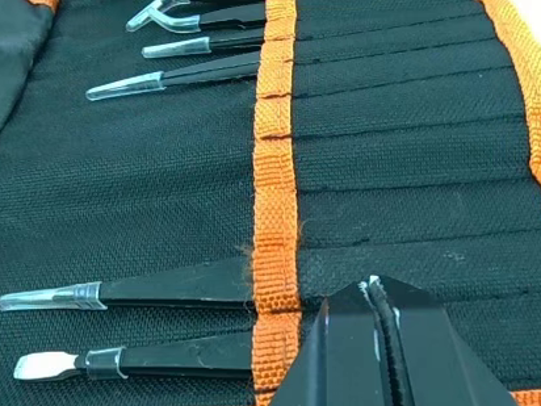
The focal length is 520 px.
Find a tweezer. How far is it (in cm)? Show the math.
Location: (238, 66)
Opposite edges: (86, 92), (259, 63)
Span in the image = sqrt((259 - 86)^2 + (92 - 63)^2) = 175 px
Physical span: about 5.8 cm
Distance = focal length * physical span / span in the image = 520 * 5.8 / 175 = 17.2 cm
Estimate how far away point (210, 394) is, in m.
0.105
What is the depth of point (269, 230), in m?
0.121
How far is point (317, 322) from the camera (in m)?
0.080
